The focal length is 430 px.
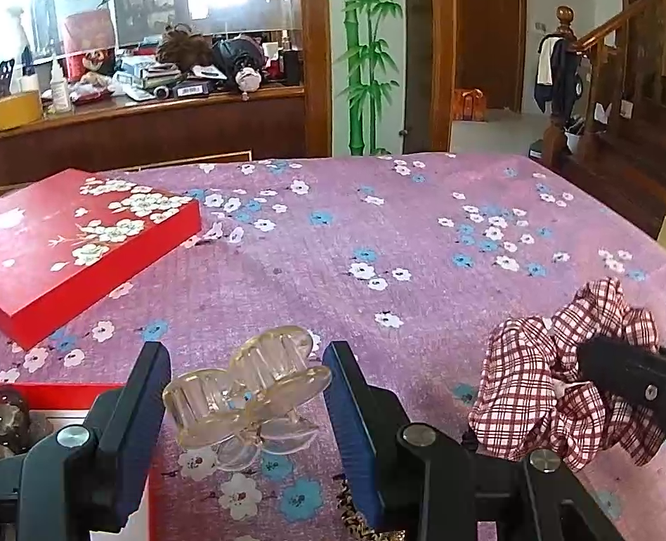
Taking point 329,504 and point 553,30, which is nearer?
point 329,504

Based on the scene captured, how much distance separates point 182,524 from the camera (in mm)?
184

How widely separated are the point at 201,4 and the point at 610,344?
2.845 ft

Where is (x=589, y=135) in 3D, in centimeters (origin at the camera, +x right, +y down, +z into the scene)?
(180.5, -85.6, 249.2)

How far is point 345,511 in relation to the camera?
0.201 m

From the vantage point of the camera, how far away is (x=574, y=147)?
259.6 cm

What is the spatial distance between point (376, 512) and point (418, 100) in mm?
899

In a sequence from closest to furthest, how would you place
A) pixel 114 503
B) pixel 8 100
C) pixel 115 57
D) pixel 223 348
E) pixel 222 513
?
pixel 114 503 → pixel 222 513 → pixel 223 348 → pixel 8 100 → pixel 115 57

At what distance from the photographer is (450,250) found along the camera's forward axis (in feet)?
1.410

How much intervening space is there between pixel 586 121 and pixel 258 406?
317.5cm

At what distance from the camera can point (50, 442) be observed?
2.63 inches

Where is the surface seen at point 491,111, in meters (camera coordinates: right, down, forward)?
(1.715, -1.595, 4.096)

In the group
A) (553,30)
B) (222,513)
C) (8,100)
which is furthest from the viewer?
(553,30)

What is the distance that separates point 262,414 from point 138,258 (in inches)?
12.40

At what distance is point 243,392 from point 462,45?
4.648 meters

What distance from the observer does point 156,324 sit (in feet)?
1.034

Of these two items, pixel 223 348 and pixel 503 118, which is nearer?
pixel 223 348

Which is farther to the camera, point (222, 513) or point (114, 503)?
point (222, 513)

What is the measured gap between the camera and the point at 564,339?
0.518 ft

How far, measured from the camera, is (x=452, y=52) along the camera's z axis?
2.413 ft

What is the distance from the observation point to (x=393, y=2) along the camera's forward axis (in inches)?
31.07

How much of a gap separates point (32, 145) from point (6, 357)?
0.525m

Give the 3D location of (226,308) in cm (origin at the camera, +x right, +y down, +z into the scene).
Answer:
(-8.4, 3.1, 33.8)
